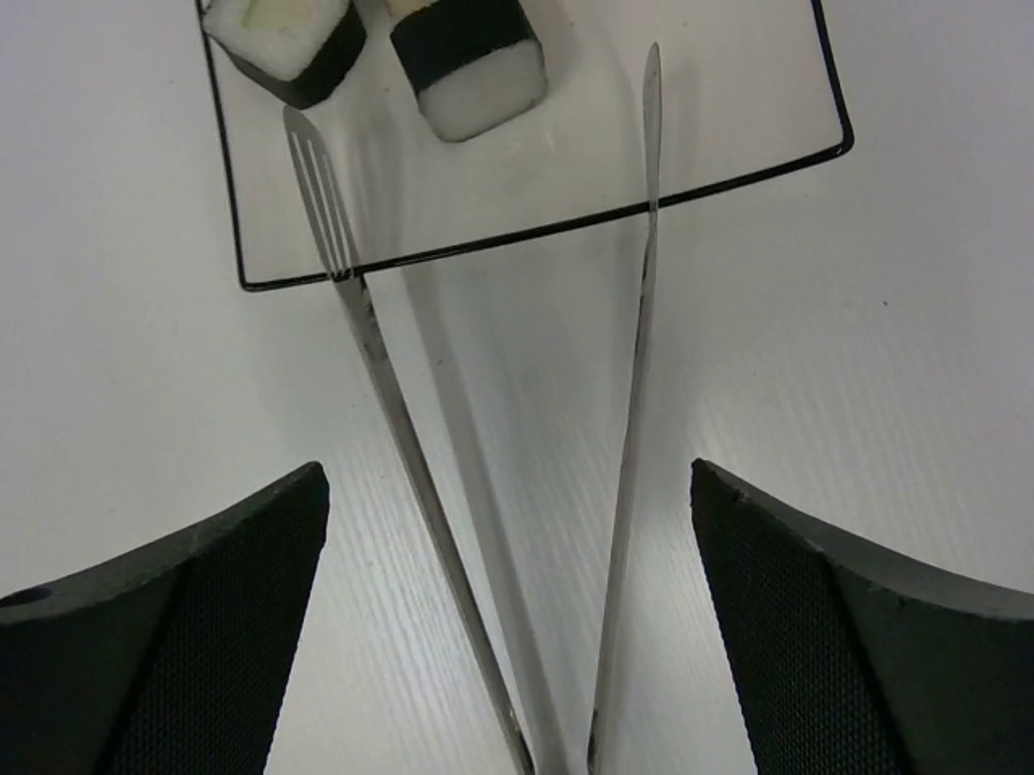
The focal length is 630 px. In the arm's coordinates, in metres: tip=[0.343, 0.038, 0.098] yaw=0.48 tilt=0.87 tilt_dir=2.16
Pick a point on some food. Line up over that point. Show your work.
Food: pixel (469, 52)
Where the gripper would land: (538, 443)
Error right in the picture: about -0.017 m
Error up in the picture: about 0.125 m
Picture right, in the arm's axes = (cos(yaw), sin(yaw)) = (cos(0.48), sin(0.48)) = (0.887, 0.462)
Picture up, in the arm's axes = (-sin(yaw), cos(yaw)) = (-0.462, 0.887)
Move = error right * picture right + error up * picture up = -0.017 * (0.887, 0.462) + 0.125 * (-0.462, 0.887) = (-0.073, 0.103) m
Goal = tip + move = (0.343, 0.038) + (-0.073, 0.103) = (0.270, 0.141) m
Length of the move = sqrt((-0.073)^2 + 0.103^2) = 0.126 m
Lined up already (within 0.02 m)? 0.126 >= 0.02, so no
